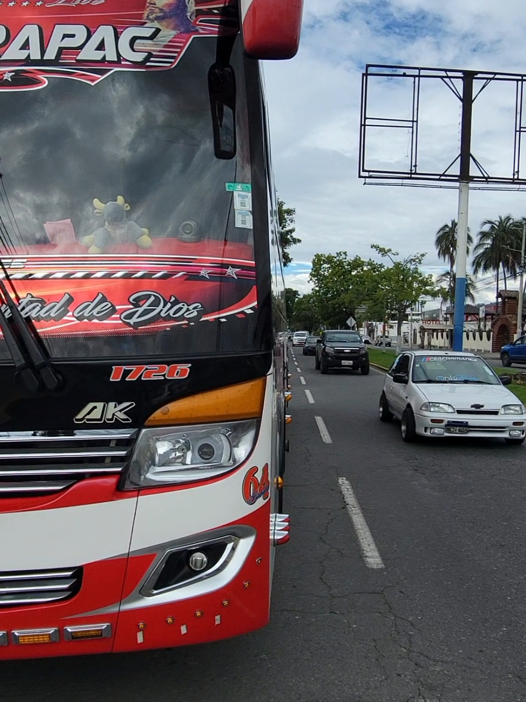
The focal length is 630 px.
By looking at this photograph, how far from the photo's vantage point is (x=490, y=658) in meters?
3.47

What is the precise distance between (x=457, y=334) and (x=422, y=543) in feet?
48.5

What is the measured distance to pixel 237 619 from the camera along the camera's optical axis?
271 cm

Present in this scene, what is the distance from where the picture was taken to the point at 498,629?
3811mm

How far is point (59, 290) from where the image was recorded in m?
2.61

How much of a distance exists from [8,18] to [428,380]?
857cm

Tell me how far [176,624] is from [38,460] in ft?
2.88

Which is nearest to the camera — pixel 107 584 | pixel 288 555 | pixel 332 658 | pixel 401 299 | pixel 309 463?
pixel 107 584

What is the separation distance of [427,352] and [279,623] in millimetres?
7870

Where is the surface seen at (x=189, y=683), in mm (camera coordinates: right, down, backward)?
(-372, 1686, -3178)

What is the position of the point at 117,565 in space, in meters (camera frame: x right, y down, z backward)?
(-0.59, 0.87, -2.53)

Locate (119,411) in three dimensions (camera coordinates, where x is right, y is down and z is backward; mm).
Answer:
(-582, 247, -2537)

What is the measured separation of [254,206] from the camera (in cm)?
284

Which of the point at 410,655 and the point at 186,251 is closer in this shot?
the point at 186,251

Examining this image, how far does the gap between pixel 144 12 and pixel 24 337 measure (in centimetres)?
155

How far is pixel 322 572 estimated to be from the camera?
466 cm

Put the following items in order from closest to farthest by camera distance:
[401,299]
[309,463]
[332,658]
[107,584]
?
[107,584]
[332,658]
[309,463]
[401,299]

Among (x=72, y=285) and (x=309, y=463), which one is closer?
(x=72, y=285)

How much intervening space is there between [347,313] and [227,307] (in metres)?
61.8

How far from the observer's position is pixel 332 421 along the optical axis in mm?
12219

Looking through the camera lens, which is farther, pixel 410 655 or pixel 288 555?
pixel 288 555

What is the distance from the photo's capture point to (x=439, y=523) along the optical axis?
5.86 m

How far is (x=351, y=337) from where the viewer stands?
85.9ft
